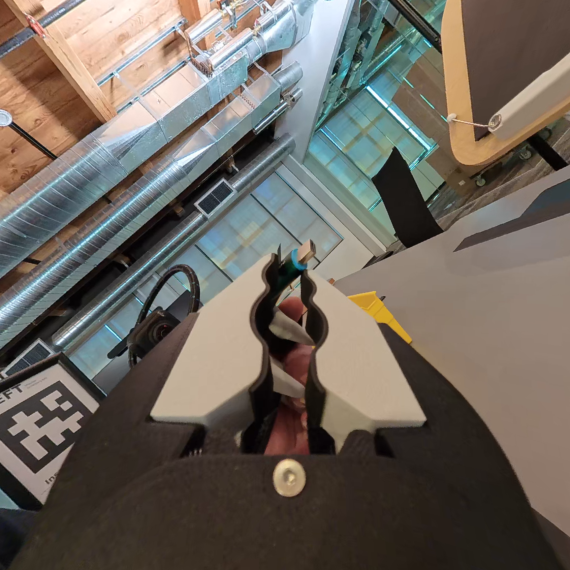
The segment joining the framed marker sign @ [31, 426] and the grey table @ [490, 371] has a length of 0.89 meters.
The distance between the lens and the grey table @ [490, 371] is 0.27 meters.
From the viewpoint of this photo, the framed marker sign @ [31, 426] is 0.62 meters away.
By my estimate, point [14, 221] is 2.32 meters from the camera.
Between the green HDMI plug @ [296, 257] and point [238, 183], the greater distance from the camera belongs to point [238, 183].
Point [148, 25] sits 2.58 meters from the camera.
Point [148, 25] lies at a distance from the green HDMI plug @ [296, 257] of about 3.63 meters.
